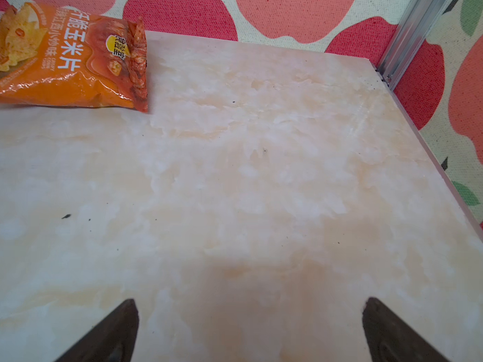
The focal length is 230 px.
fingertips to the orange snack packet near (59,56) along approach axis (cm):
17
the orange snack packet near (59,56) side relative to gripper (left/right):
left
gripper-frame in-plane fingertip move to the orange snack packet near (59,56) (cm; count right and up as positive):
(-17, 9)
